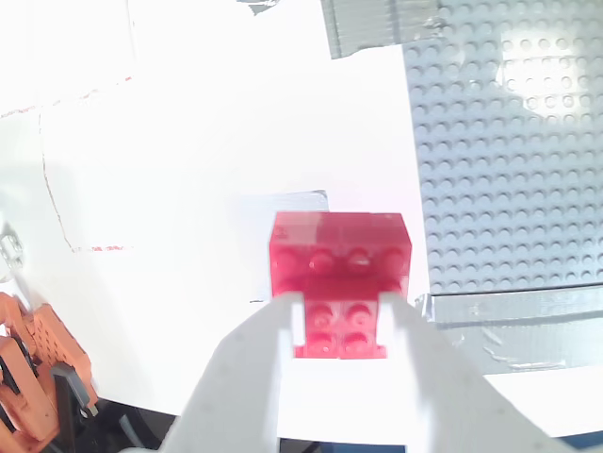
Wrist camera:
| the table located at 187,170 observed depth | 9.4 in |
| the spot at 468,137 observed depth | 7.5 in |
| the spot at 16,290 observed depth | 12.7 in |
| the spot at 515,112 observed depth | 7.1 in |
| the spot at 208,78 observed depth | 8.6 in |
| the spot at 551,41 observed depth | 6.4 in |
